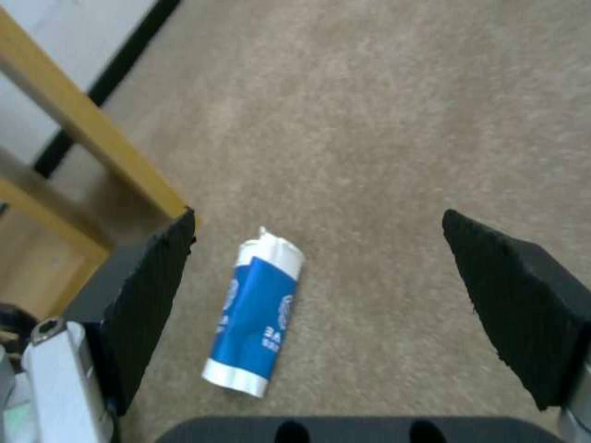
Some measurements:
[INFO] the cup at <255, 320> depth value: 29cm
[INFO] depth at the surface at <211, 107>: 60cm
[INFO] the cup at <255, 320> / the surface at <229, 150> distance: 28cm
